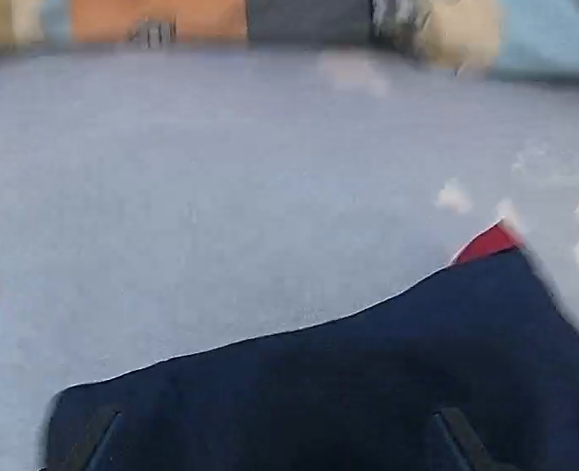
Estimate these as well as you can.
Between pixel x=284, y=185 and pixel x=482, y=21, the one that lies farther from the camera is pixel x=482, y=21.
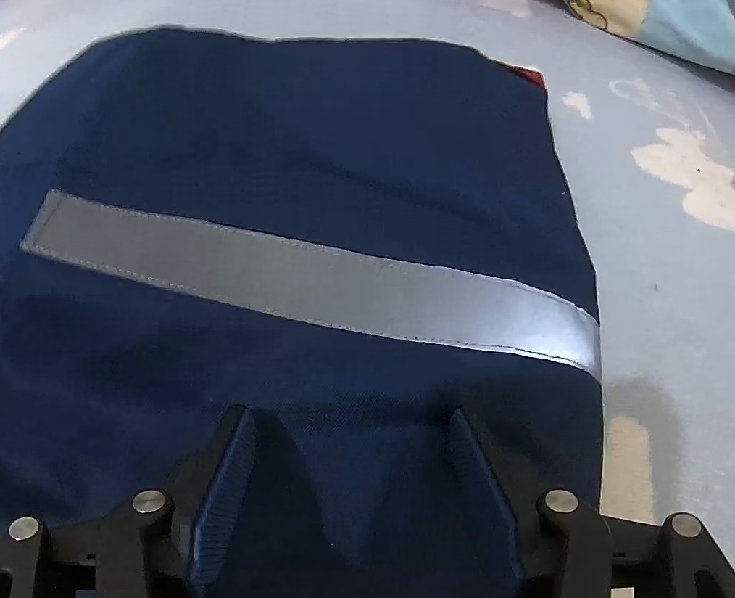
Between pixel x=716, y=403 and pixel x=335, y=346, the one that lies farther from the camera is pixel x=716, y=403.
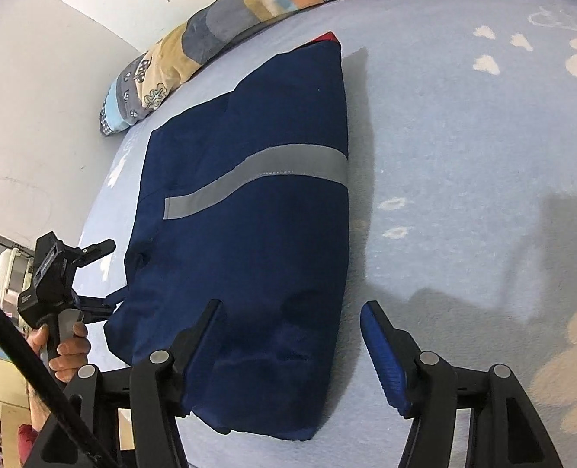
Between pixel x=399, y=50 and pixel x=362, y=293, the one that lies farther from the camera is pixel x=399, y=50.
